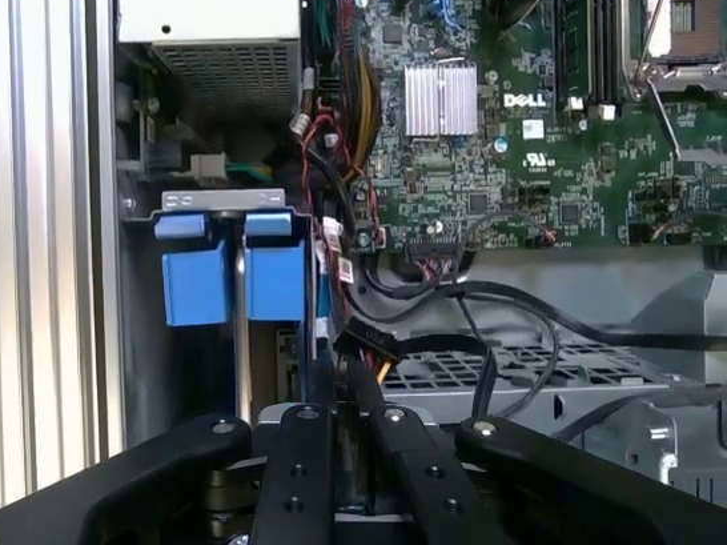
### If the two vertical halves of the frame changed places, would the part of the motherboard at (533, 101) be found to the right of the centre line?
no

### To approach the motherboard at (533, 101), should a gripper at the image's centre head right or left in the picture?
right

